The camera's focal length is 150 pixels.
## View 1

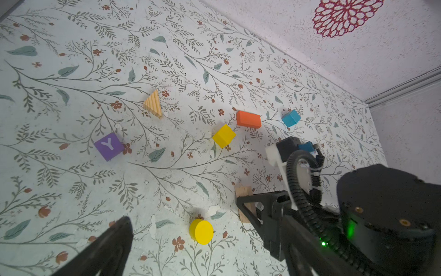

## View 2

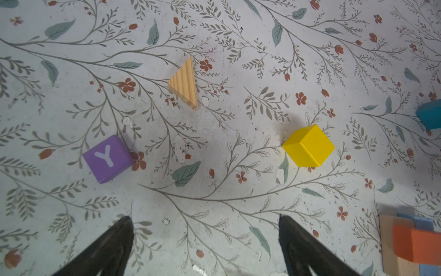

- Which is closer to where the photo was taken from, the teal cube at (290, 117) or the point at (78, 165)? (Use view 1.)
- the point at (78, 165)
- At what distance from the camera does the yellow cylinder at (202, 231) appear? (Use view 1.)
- 232 mm
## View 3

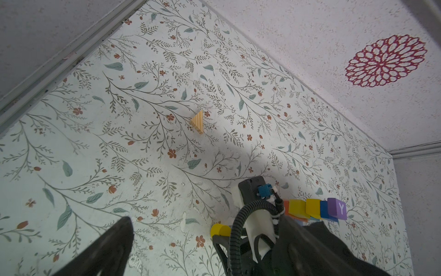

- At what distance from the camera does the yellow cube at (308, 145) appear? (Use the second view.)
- 156 mm
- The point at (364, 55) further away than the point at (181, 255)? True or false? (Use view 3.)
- true
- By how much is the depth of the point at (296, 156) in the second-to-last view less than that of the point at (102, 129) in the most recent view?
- 110 mm
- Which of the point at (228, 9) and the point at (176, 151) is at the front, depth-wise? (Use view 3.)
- the point at (176, 151)
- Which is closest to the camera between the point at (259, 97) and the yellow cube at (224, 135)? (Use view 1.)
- the yellow cube at (224, 135)
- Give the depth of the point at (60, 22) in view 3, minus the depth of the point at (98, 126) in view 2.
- 157 mm
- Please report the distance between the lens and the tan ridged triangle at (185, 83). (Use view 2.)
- 162 mm
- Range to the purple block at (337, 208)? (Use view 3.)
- 283 mm
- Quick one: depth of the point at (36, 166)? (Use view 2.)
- 140 mm
